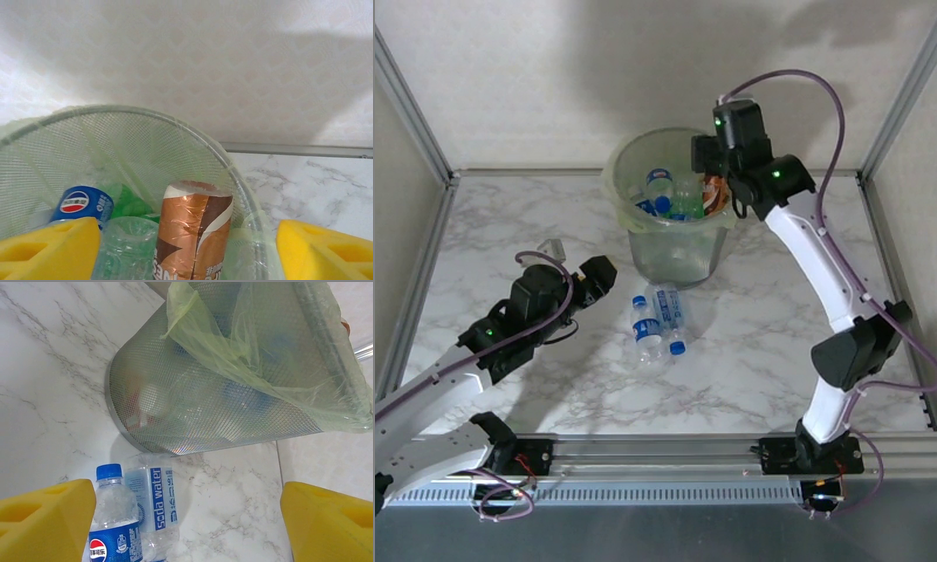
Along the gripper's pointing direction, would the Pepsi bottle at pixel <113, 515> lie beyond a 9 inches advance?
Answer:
no
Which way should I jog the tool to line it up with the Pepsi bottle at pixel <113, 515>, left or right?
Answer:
The Pepsi bottle at pixel <113, 515>? left.
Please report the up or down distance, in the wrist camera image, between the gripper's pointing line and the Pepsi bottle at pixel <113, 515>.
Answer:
Move 5.7 inches down.
